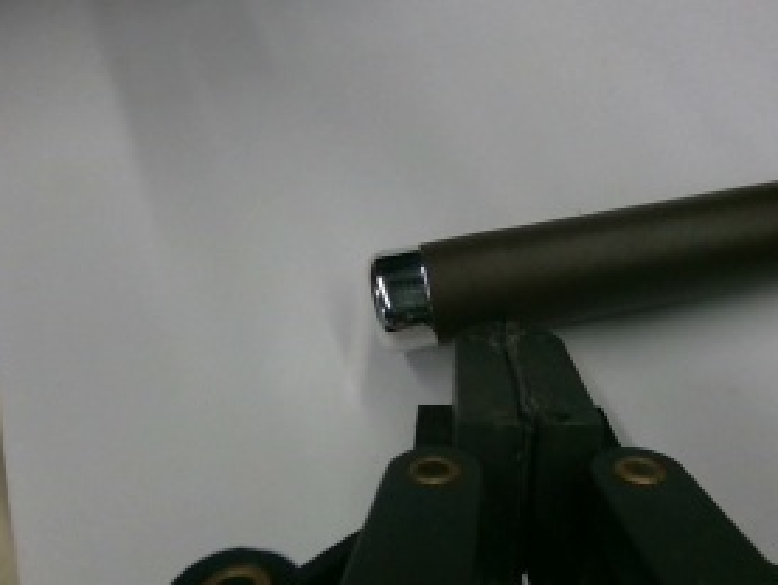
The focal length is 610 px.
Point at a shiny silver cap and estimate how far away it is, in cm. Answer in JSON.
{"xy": [400, 291], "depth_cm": 9.8}
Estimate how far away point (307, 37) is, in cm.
15.9
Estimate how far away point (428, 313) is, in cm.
9.9
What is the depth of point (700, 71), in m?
0.140
